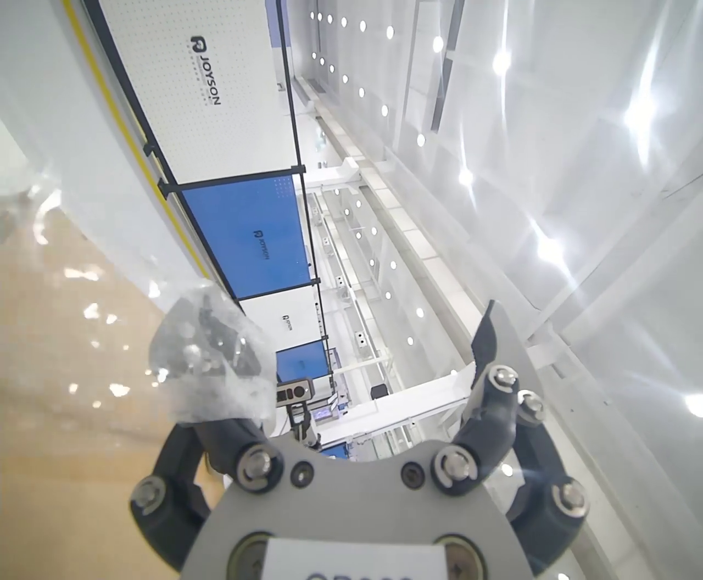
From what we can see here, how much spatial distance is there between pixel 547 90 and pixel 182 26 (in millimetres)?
4288

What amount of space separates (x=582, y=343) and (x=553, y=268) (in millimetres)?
1179

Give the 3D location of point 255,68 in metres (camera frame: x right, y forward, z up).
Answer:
(-0.699, 1.695, 1.496)

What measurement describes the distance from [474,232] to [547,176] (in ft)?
5.29

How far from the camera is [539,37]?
10.543 ft

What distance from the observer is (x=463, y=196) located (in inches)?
204.06

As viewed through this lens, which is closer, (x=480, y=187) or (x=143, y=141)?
(x=143, y=141)

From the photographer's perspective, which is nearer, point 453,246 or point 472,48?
point 472,48

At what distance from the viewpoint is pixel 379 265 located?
788.3cm

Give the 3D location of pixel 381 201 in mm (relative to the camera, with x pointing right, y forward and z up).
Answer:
(635, 7187, 2437)

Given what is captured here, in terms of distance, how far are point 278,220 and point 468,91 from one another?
4.35 m

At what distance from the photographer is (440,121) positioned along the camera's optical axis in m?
5.23

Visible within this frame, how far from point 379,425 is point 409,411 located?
0.69 metres

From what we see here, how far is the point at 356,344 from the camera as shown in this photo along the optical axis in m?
6.75

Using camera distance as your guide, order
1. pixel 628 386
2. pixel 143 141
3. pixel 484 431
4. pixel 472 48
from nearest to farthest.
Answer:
pixel 484 431 < pixel 143 141 < pixel 628 386 < pixel 472 48

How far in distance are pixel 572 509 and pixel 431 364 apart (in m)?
7.16

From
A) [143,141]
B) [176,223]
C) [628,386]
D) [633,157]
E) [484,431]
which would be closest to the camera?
[484,431]

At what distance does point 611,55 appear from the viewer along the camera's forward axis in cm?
258.8

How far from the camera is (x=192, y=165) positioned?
2.01 meters

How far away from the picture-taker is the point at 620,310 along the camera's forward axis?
126.68 inches

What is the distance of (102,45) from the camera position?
1.40 meters

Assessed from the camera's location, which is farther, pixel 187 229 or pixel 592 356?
pixel 592 356

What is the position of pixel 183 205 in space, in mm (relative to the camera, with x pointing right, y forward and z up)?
(-1526, 2228, 737)
